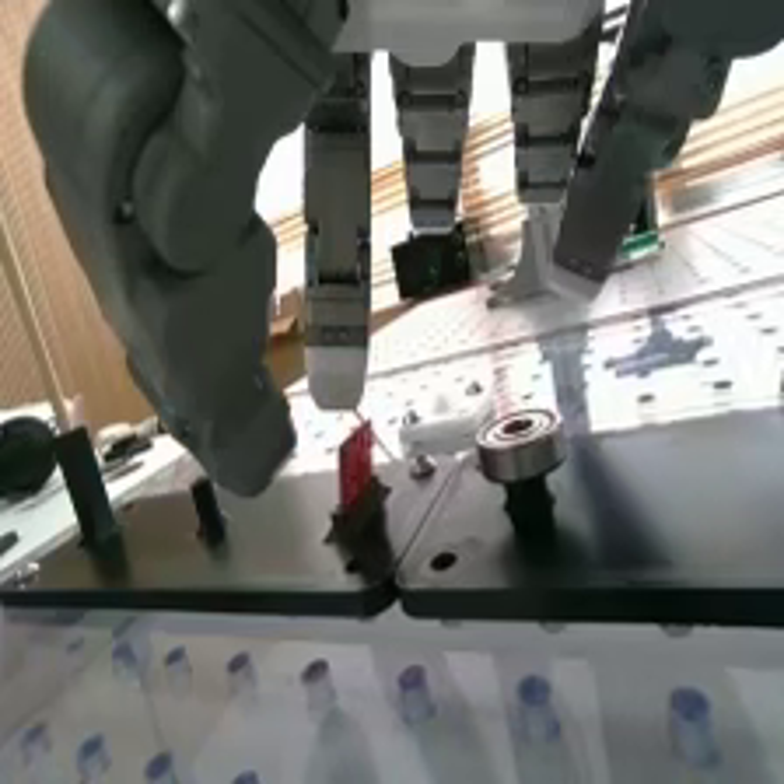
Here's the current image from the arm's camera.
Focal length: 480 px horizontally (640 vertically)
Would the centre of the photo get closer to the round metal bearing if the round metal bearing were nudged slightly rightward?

no

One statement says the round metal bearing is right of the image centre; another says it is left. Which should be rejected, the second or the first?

the second

